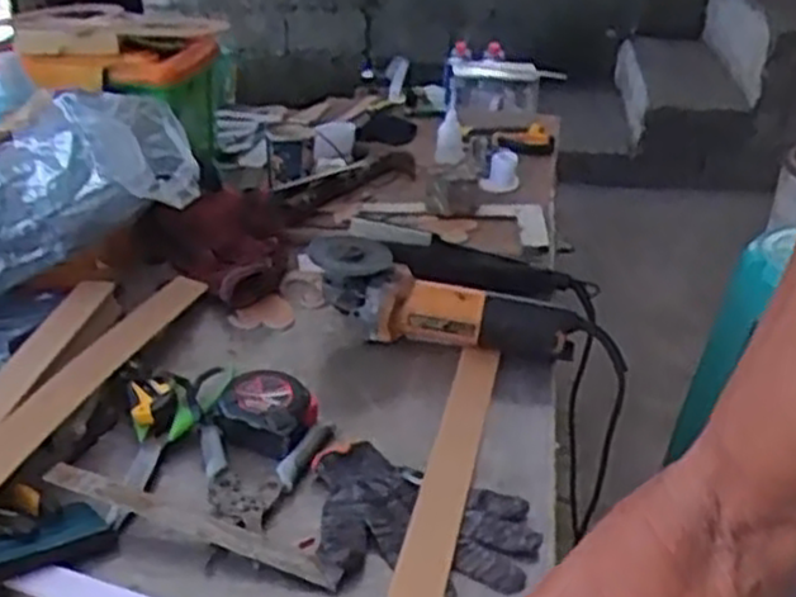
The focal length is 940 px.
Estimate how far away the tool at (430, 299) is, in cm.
101.4
